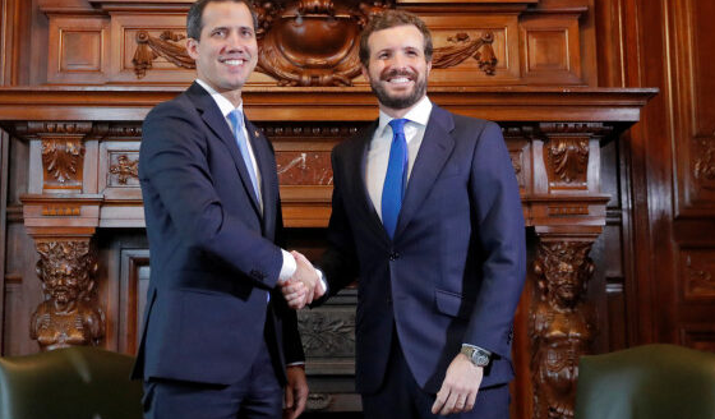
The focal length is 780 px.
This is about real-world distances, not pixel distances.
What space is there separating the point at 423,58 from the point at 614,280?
1808 mm

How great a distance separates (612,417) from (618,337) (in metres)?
1.53

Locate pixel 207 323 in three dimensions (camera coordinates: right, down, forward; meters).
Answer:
(-0.31, 0.23, 1.59)

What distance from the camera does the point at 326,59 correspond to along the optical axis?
336 cm

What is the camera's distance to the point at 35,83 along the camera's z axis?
3313mm

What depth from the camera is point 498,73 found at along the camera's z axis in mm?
3404

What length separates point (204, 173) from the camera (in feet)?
5.40

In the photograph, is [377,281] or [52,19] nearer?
[377,281]

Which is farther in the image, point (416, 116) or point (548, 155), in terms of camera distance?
point (548, 155)

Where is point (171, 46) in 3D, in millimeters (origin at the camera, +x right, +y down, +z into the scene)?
(-794, -696, 3311)

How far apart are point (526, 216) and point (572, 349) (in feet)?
1.76

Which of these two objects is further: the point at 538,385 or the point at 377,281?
the point at 538,385

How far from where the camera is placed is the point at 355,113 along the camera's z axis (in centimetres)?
297

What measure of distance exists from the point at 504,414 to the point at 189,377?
2.35 ft

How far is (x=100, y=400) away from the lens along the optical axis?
1957 millimetres

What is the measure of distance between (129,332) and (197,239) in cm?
175

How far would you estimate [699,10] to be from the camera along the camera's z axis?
11.4 ft

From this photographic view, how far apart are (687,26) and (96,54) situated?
2584 mm

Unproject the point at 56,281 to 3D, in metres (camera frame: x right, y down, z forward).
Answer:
(-1.14, 0.27, 2.92)

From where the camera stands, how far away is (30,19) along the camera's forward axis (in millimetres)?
3372

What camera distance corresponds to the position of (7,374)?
1.83 metres
